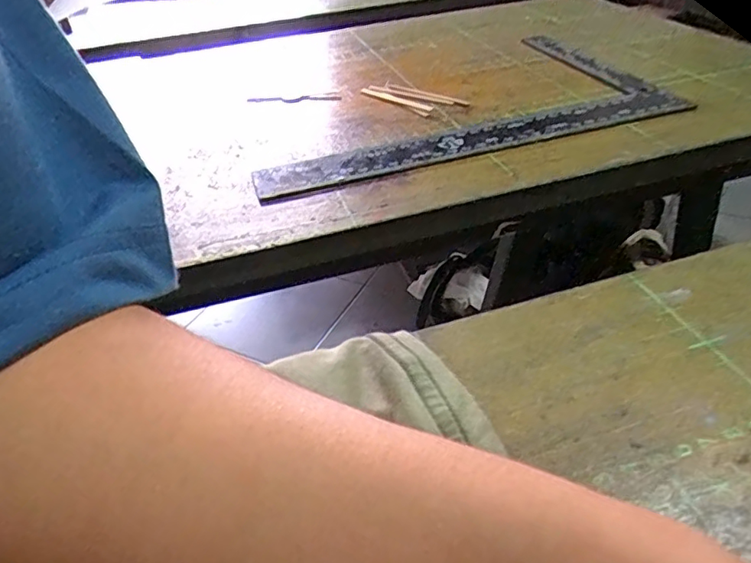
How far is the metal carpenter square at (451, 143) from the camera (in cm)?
44.7
